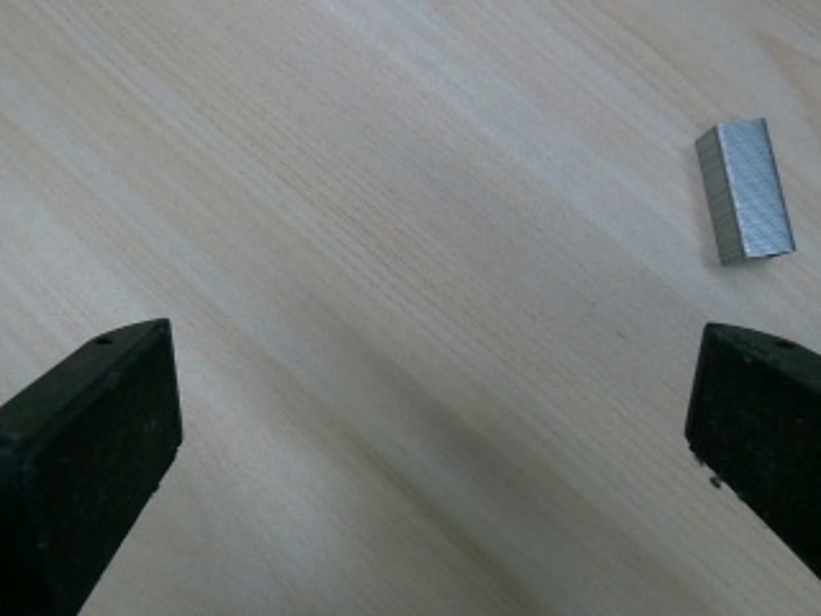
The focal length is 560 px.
how long is the silver staple block actually, not in the image
Measure in cm. Round it. Don't use digits. Answer: three centimetres
What's the z-distance of the silver staple block from the camera, in cm? Round it. Don't use digits. Answer: thirteen centimetres
